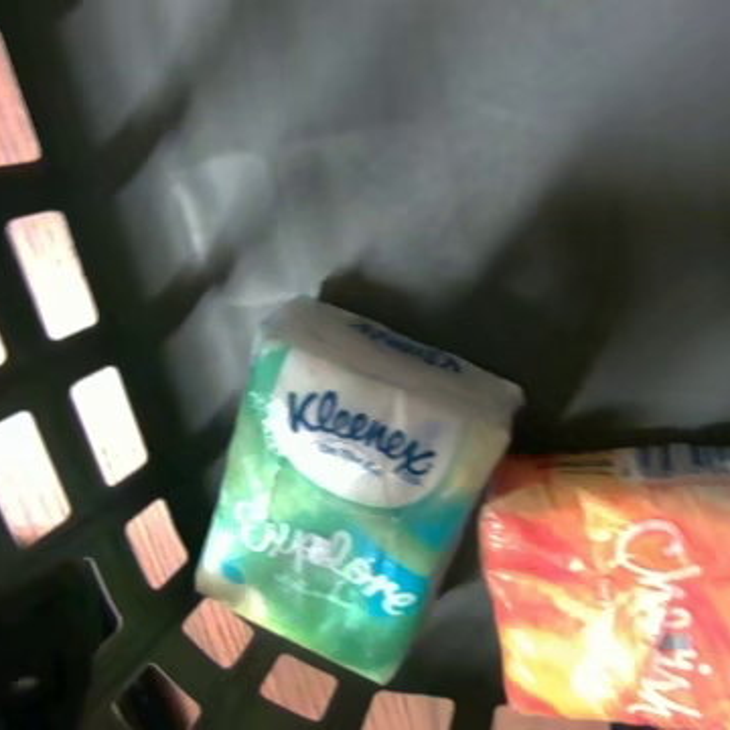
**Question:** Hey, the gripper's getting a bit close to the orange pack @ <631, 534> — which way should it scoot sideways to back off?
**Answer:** left

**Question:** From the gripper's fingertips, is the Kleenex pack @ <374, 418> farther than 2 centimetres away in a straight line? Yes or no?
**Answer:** yes

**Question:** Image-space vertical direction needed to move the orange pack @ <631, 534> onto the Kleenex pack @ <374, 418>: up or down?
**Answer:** up

